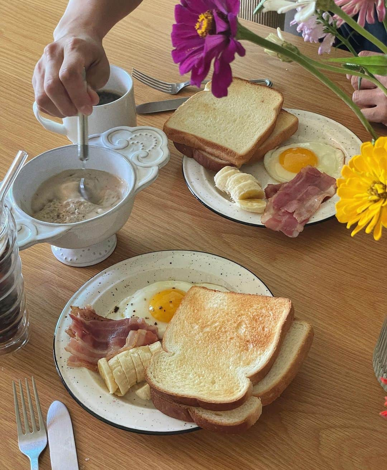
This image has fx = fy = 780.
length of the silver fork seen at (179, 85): 20.9 centimetres.
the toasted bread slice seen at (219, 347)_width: 11.9 centimetres.
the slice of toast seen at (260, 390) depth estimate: 76.4 centimetres.
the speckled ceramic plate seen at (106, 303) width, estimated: 20.9 centimetres.
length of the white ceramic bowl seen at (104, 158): 21.2 centimetres.
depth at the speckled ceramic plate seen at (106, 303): 86.6 centimetres.
